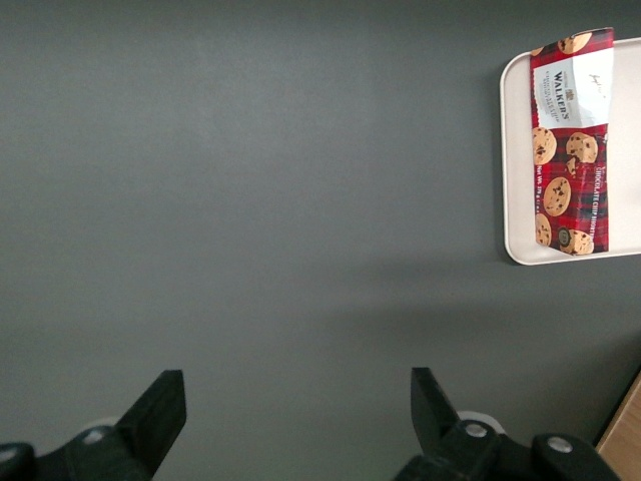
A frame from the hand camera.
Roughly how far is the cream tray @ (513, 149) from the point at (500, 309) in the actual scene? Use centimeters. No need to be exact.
Close to 22 centimeters.
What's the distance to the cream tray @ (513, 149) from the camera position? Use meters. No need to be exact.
Its depth is about 0.50 meters.
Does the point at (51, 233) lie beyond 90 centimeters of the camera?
No
